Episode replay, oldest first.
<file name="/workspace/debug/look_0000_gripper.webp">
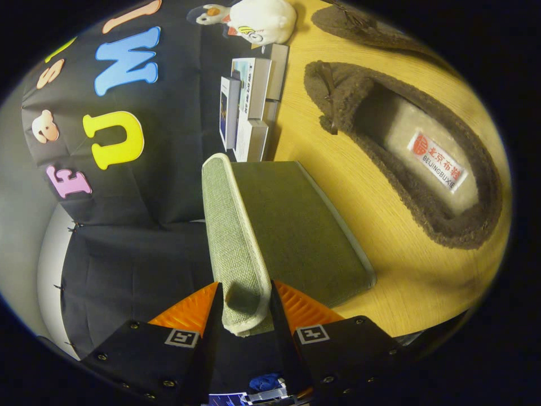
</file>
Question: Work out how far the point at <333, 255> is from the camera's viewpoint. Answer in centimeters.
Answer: ~19.8 centimeters

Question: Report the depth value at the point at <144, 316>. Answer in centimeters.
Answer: ~55.0 centimeters

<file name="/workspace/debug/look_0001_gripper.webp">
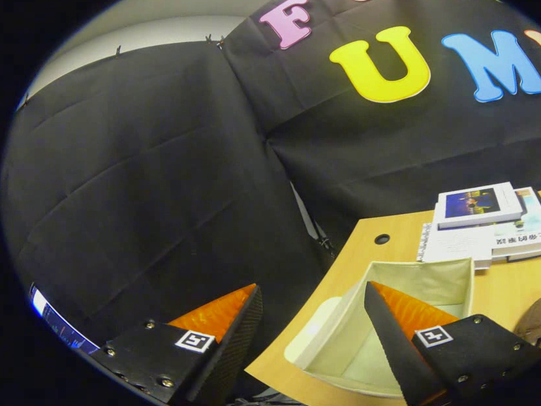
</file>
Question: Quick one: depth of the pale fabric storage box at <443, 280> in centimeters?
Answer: ~25.0 centimeters

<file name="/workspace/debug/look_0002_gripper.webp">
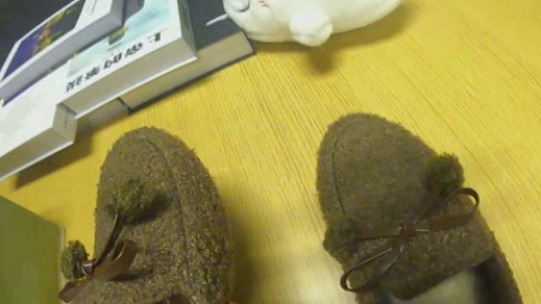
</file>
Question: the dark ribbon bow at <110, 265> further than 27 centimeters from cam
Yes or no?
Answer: no

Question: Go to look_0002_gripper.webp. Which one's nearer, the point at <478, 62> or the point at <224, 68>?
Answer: the point at <478, 62>

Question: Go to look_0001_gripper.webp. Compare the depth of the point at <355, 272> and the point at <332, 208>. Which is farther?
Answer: the point at <332, 208>

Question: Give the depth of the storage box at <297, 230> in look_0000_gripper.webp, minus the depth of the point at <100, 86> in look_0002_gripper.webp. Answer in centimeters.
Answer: -10.4 centimeters

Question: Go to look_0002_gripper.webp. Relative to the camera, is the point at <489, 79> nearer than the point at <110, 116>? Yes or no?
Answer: yes

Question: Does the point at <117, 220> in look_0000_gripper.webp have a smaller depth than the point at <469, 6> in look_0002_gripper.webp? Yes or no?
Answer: no

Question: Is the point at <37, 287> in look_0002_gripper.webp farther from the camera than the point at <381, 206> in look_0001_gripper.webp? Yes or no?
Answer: no

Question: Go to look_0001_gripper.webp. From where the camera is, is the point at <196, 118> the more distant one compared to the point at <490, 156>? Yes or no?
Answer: yes

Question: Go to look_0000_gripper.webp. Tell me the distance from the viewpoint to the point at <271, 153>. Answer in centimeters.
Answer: ~45.7 centimeters

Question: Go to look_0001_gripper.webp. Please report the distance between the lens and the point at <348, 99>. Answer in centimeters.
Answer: ~67.4 centimeters

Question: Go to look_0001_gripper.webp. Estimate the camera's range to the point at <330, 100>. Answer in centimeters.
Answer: ~72.1 centimeters

